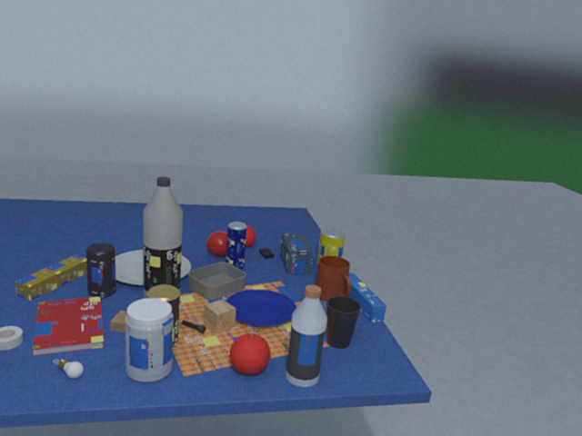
Operator: Compute the depth of the point at (141,250) in camera coordinates.
Robot: Close to 1.46 m.
Operator: I'd like the distance from the camera to the box located at (296,253).
Robot: Depth: 1.43 m.
Operator: Measure the tray located at (216,278) to the book located at (68,326), straight line.
Robot: It's about 0.41 m.
Operator: Tell me how far into the scene the book located at (68,326) sits, measured from the camera.
Robot: Its depth is about 1.07 m.
Operator: What is the distance between the camera and the tray located at (216,278)?
Robot: About 1.37 m from the camera.
Operator: How far off is the bottle located at (162,238) from whoever took this picture?
Robot: Approximately 1.14 m.
Operator: Say whether the point at (167,371) sits closer to the lens than the point at (500,345) does. (Y/N)
Robot: Y
